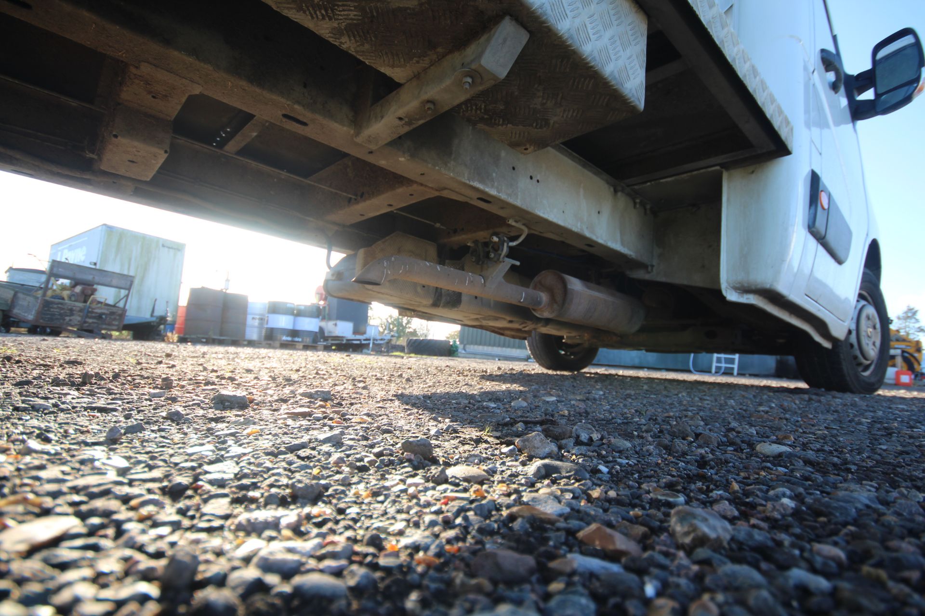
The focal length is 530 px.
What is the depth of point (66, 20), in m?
1.033
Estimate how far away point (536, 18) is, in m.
1.049
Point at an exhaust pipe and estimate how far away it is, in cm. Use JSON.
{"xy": [536, 296], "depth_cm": 174.5}
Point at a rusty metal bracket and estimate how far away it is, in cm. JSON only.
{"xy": [443, 85], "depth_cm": 109.5}
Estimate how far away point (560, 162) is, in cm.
153.4
